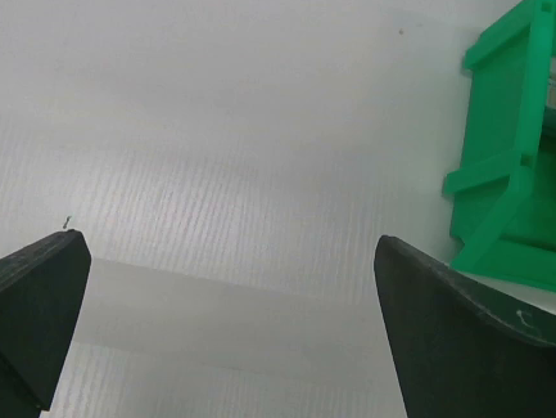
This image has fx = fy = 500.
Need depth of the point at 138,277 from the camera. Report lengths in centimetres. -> 29.7
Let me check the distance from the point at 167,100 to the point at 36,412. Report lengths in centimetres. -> 23.1
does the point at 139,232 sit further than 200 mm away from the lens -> yes
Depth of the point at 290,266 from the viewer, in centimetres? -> 31.5
